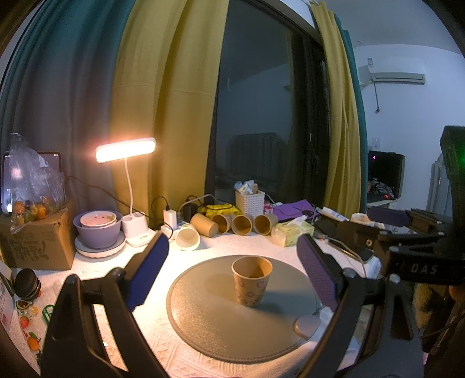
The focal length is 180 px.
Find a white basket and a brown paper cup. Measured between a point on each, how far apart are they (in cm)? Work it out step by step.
White basket: pixel (250, 203), depth ~ 70.8 cm
Brown paper cup: pixel (250, 271), depth ~ 32.7 cm
Offset in the image plane ~ 11.0 cm
Depth offset = 70.8 - 32.7 = 38.1 cm
Total distance = sqrt(offset in the image plane**2 + depth offset**2) = sqrt(11.0**2 + 38.1**2) = 39.7 cm
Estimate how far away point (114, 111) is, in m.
0.403
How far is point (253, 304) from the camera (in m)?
0.282
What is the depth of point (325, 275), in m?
0.070
